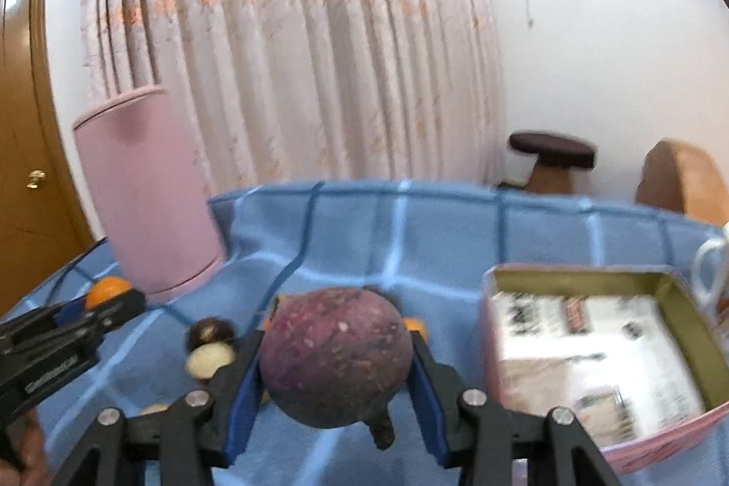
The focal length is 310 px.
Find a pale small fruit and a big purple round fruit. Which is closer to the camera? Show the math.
Pale small fruit: at (208, 362), depth ~ 19.3 cm
Big purple round fruit: at (336, 357), depth ~ 8.2 cm
Compare the depths: 8.2 < 19.3
Closer to the camera: big purple round fruit
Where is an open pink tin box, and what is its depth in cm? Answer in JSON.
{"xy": [573, 272], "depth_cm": 19.3}
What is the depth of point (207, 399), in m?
0.073
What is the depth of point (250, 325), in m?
0.262
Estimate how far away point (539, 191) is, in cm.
166.0
